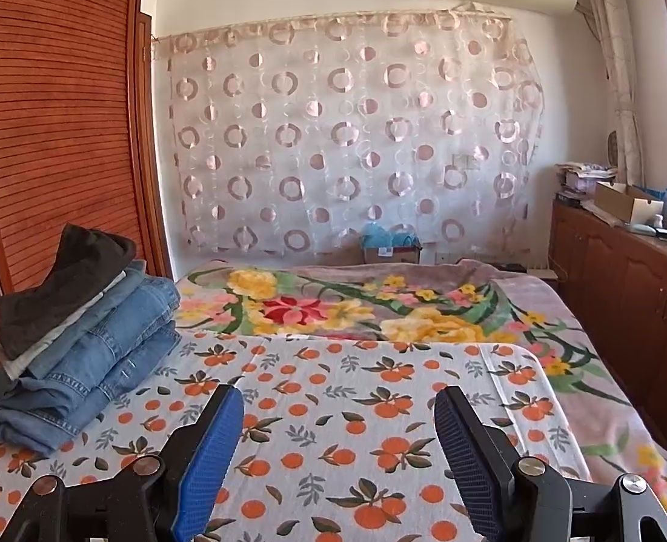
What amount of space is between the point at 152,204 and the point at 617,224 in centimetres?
208.8

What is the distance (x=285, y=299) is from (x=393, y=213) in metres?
1.132

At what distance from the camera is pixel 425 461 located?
13.94 inches

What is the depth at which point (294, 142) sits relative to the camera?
2.109 meters

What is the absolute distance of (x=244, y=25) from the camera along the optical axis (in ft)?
6.179

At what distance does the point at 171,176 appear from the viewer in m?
2.220

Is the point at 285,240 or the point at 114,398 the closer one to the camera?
the point at 114,398

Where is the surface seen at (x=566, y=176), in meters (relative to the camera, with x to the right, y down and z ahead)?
(1.417, -0.606, 1.899)

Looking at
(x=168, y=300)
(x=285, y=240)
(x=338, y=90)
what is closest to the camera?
(x=168, y=300)

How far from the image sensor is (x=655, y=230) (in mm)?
1275

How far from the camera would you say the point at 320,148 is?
83.18 inches

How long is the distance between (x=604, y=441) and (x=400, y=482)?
2.036 ft

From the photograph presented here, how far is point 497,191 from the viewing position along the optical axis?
207.9 centimetres

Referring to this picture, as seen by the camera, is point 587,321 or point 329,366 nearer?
point 329,366

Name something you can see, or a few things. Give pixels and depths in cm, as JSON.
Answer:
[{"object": "flowered blanket", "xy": [403, 309], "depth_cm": 124.0}, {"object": "bed", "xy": [372, 491], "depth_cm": 32.4}]

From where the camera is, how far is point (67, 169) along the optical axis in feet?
2.854

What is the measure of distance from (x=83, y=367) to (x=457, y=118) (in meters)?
2.168

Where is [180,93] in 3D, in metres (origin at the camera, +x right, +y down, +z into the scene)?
(-0.974, -1.150, 2.039)
